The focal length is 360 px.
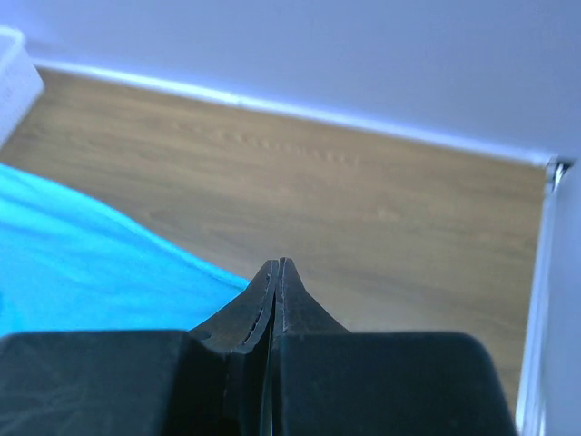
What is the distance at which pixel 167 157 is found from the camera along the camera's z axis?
24.11 inches

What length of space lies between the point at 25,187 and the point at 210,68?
0.382m

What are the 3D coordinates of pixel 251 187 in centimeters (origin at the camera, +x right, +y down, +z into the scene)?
(-6.5, -5.2, 56.3)

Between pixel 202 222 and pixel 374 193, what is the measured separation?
26.2 cm

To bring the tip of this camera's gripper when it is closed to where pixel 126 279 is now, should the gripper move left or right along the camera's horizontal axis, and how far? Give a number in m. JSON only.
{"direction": "left", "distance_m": 0.238}

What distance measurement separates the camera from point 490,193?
0.500 metres

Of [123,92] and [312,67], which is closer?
[312,67]

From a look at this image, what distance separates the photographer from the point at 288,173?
56.3cm

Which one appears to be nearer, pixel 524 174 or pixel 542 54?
pixel 542 54

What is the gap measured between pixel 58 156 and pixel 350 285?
0.575 meters

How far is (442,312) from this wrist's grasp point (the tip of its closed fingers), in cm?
36.8

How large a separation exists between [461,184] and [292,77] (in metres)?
0.304

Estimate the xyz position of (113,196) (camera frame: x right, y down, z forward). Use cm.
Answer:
(-29.8, -4.0, 59.7)

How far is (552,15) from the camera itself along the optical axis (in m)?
0.354

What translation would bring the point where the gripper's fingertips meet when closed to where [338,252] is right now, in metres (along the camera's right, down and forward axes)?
(0.069, 0.024, 0.350)

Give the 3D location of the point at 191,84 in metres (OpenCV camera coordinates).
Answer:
(-0.191, -0.257, 0.673)

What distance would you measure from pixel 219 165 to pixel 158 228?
5.46 inches

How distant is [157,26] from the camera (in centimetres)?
58.0

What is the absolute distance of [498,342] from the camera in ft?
1.390

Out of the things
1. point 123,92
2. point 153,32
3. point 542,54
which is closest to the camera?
point 542,54

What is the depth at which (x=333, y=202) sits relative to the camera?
531 mm

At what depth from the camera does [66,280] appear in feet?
1.771

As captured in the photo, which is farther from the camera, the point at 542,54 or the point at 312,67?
the point at 312,67

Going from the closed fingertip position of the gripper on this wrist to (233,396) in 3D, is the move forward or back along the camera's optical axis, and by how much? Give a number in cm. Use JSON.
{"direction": "back", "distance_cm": 9.5}

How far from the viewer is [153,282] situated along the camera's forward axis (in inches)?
20.28

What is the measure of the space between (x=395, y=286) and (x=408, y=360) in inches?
18.10

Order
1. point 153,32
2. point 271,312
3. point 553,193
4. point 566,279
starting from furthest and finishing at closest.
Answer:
point 153,32 → point 553,193 → point 566,279 → point 271,312
